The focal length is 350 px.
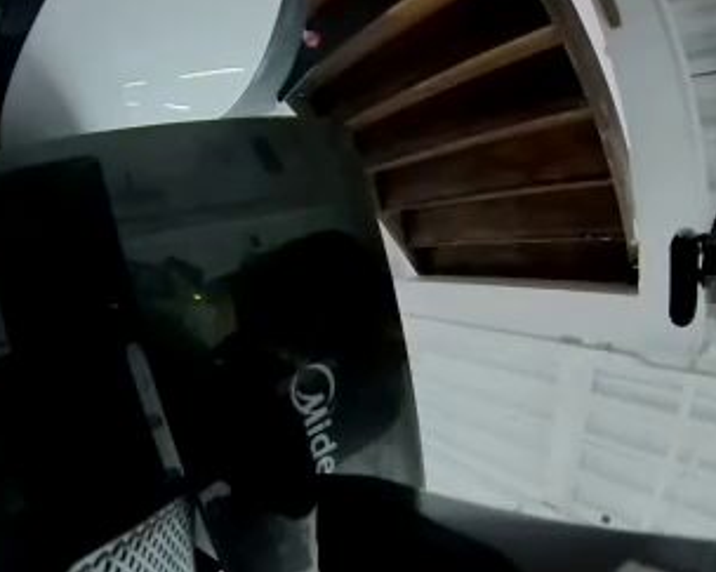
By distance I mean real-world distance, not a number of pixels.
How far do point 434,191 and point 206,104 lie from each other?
61.45 inches

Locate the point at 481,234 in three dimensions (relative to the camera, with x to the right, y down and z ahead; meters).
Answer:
(0.635, -0.264, 1.862)

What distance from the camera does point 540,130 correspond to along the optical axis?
1.34m

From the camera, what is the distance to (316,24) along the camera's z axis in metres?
1.34

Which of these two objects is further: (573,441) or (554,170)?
(573,441)

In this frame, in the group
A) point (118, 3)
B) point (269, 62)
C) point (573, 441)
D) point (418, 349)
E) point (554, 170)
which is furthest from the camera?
point (418, 349)

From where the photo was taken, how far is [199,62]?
323mm

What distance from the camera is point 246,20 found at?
32.5 centimetres

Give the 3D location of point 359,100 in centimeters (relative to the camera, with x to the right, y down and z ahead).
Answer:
(3.3, -83.6, 154.4)

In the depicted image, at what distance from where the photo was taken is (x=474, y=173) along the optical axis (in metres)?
1.62

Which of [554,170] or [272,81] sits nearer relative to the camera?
[272,81]

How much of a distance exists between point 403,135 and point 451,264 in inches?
35.29

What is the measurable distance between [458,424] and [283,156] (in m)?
2.92

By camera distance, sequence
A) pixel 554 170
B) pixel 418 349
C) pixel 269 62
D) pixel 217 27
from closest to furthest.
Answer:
pixel 217 27, pixel 269 62, pixel 554 170, pixel 418 349

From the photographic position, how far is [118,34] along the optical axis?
0.793ft

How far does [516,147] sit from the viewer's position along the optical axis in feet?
4.70

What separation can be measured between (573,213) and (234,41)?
1.55 m

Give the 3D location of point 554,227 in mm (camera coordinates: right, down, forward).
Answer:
(874, -260, 1567)

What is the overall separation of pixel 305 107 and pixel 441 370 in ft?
6.58

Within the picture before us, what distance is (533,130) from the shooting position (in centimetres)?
134.5

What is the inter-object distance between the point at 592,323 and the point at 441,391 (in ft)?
4.64

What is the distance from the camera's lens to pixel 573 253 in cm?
165.1

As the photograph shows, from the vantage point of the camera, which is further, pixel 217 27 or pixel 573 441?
pixel 573 441
